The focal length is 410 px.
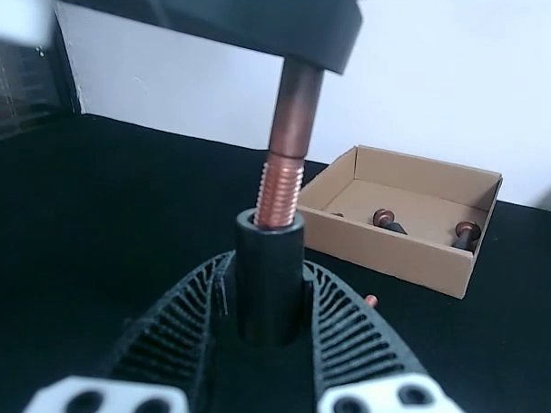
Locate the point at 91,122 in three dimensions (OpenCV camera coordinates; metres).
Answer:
(-0.309, -0.142, 0.703)

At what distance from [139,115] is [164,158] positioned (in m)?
0.128

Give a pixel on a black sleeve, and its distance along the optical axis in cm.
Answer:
(269, 282), 10.9 cm

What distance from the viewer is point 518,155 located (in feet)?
1.325

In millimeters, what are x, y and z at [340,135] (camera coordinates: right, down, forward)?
(79, -85, 490)

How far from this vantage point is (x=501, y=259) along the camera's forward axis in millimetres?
352

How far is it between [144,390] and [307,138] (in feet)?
0.212

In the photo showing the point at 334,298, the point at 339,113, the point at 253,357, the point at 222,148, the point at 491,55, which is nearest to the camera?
the point at 334,298

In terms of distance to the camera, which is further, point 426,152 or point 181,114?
point 181,114

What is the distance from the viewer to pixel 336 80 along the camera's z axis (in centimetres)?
46.6

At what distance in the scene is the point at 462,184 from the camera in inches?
15.89

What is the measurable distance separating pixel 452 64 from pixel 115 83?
48.6 cm

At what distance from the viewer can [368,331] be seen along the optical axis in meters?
0.092

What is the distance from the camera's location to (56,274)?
0.353m

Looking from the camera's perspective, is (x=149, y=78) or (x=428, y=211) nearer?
(x=428, y=211)

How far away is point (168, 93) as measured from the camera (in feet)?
1.959

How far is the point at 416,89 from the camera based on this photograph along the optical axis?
1.400ft

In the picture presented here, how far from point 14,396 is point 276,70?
1.325ft
